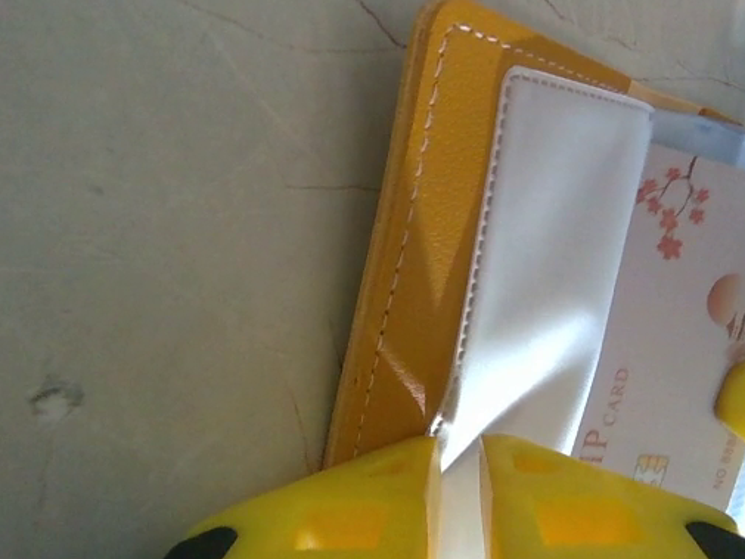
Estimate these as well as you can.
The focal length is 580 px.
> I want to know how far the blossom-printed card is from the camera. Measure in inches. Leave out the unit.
4.9
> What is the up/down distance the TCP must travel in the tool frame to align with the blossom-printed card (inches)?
0.8 up
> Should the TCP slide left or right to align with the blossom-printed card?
right
